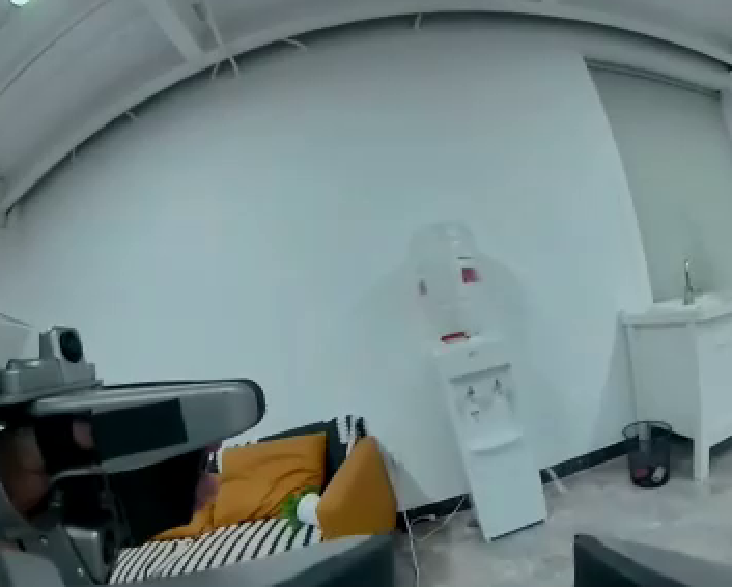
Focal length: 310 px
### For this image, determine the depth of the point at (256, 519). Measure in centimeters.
113.2 cm

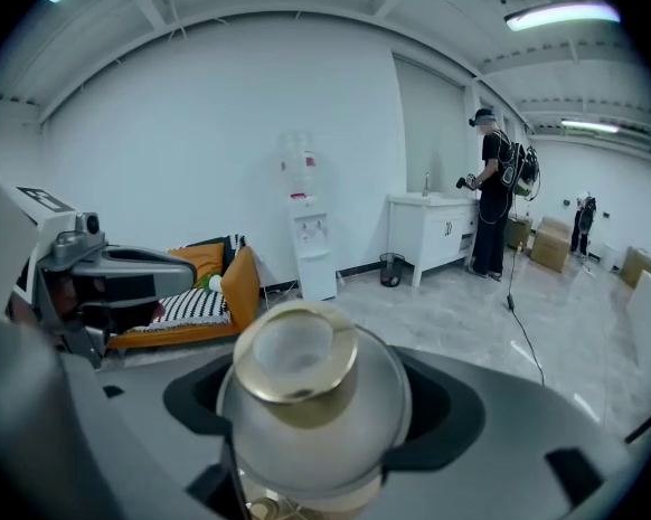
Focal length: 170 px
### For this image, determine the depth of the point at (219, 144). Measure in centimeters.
110.0 cm

